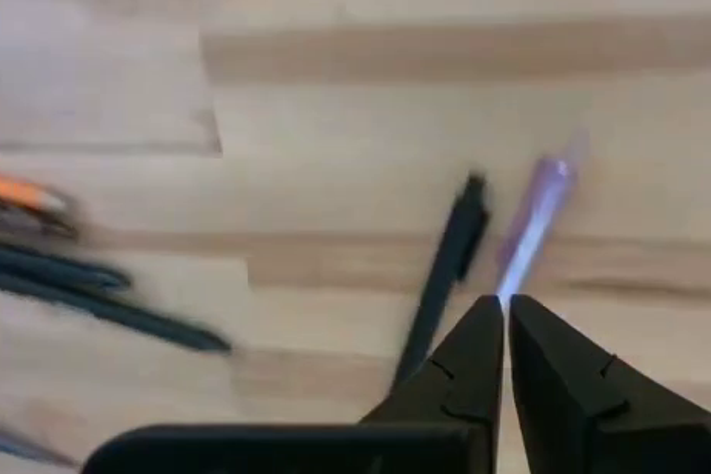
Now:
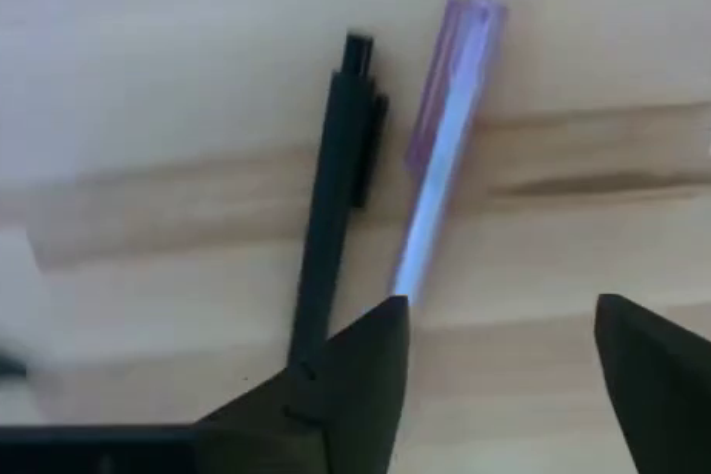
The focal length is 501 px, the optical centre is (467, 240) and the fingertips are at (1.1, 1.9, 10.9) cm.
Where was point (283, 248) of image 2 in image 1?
[404, 298]
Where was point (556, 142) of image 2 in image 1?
[605, 255]
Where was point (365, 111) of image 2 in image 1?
[474, 220]
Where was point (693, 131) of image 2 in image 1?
[707, 262]
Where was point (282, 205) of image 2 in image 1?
[408, 271]
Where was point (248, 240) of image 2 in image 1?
[381, 289]
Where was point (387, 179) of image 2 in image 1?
[480, 266]
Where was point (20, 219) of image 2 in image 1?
[242, 253]
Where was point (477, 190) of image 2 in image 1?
[544, 279]
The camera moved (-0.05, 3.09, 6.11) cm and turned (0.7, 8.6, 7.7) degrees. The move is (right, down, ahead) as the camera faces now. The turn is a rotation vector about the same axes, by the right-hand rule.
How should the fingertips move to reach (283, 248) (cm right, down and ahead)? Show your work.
Match in image 1: (404, 298)
Lens distortion: small
With the camera's turn undone = (404, 298) rotated by (-0.7, -8.6, -7.7) degrees = (335, 319)
Disparity in y = 319 - 248 = 71 px
Pixels from centre = 319 - 240 = 79 px
Depth = (focal length * move down - pixels from centre * move ahead) / disparity = (501 * 3.09 - 79 * 6.11) / 71 = (1548.09 - 482.69) / 71 = 1065.4 / 71 = 15.0 cm
Right of the camera = (x - centre x) * depth / focal length = (283 - 467) * 15.0 / 501 = -5.5 cm
Down from the camera = (y - centre y) * depth / focal length = (248 - 240) * 15.0 / 501 = 0.2 cm
From the fingertips = (right, down, depth) - fingertips = (-5.5, 0.2, 15.0) - (1.1, 1.9, 10.9) = (-6.6, -1.7, 4.1) cm
If I closed now, would that point be between the fingertips? no
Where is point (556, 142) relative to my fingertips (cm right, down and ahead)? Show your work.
Match in image 1: (605, 255)
Lens distortion: small
With the camera's turn undone = (605, 255) rotated by (-0.7, -8.6, -7.7) degrees = (528, 247)
Disparity in y = 247 - 142 = 105 px
Pixels from centre = 247 - 240 = 7 px
Depth = (focal length * move down - pixels from centre * move ahead) / disparity = (501 * 3.09 - 7 * 6.11) / 105 = (1548.09 - 42.77) / 105 = 1505.32 / 105 = 14.3 cm
Right of the camera = (x - centre x) * depth / focal length = (556 - 467) * 14.3 / 501 = 2.5 cm
Down from the camera = (y - centre y) * depth / focal length = (142 - 240) * 14.3 / 501 = -2.8 cm
From the fingertips = (right, down, depth) - fingertips = (2.5, -2.8, 14.3) - (1.1, 1.9, 10.9) = (1.4, -4.7, 3.4) cm
If I closed now, would that point be between the fingertips? no
